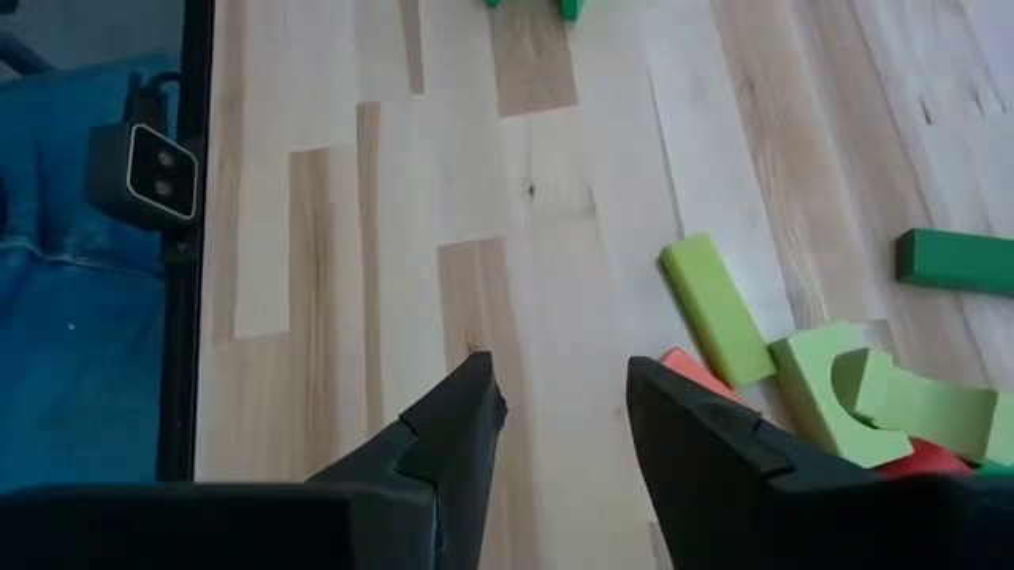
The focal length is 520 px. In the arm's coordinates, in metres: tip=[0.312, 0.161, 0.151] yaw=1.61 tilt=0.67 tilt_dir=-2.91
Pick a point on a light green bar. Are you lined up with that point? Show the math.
Light green bar: pixel (716, 309)
Spot straight below the gripper: (586, 413)
Offset right in the picture ≈ 0.064 m
Offset up in the picture ≈ 0.048 m
Picture right, in the arm's axes = (cos(yaw), sin(yaw)) = (cos(1.61), sin(1.61)) = (-0.039, 0.999)
Picture up, in the arm's axes = (-sin(yaw), cos(yaw)) = (-0.999, -0.039)
Move = offset right × picture right + offset up × picture up = 0.064 × (-0.039, 0.999) + 0.048 × (-0.999, -0.039) = (-0.050, 0.062) m
New position = tip + move = (0.312, 0.161) + (-0.050, 0.062) = (0.262, 0.223) m
Distance to move = √((-0.050)² + 0.062²) = 0.080 m
Lined up (within 0.02 m)? 0.080 ≥ 0.02, so no
